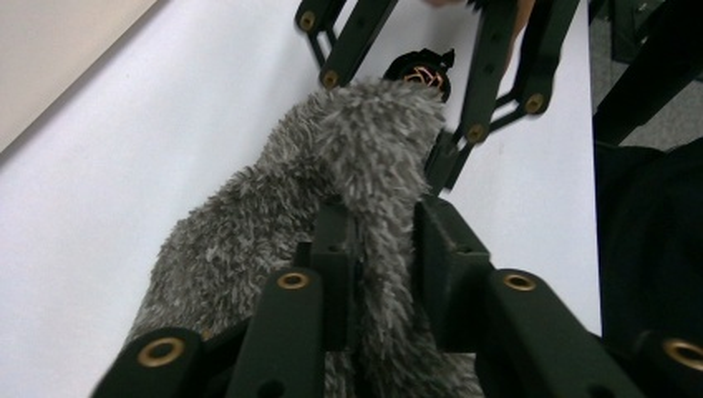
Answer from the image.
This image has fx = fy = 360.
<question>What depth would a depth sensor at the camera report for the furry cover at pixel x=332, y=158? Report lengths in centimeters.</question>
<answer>10.2</answer>
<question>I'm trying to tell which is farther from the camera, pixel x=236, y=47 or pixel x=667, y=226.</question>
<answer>pixel x=667, y=226</answer>
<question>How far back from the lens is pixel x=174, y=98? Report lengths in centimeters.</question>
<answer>20.7</answer>
